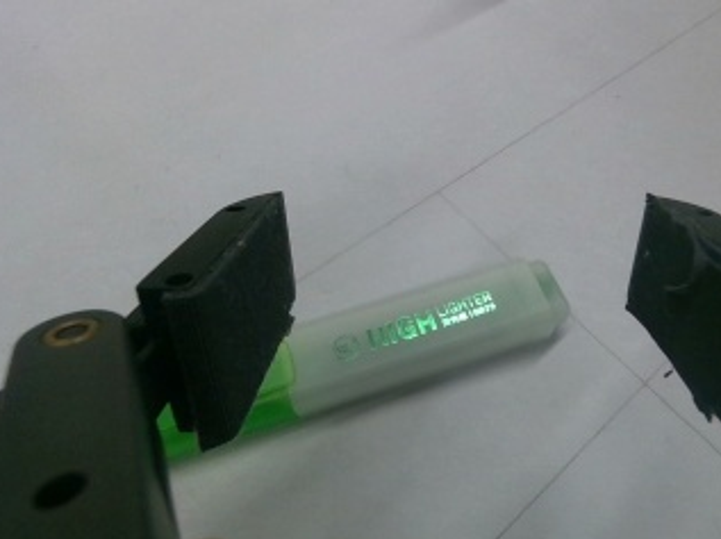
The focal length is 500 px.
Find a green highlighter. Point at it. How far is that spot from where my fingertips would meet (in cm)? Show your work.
Where the fingertips would meet: at (451, 251), depth ≈ 10.8 cm
Green highlighter: at (426, 335), depth ≈ 13.5 cm
Forward = object depth - fingertip depth = 13.5 - 10.8 = 2.7 cm
Right of the fingertips ≈ -0.6 cm
Down from the fingertips ≈ 2.2 cm
Distance = √(forward² + right² + down²) = √(2.7² + (-0.6)² + 2.2²) = 3.5 cm
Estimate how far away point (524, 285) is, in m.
0.143
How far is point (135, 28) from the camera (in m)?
0.219
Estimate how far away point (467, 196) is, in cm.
17.7
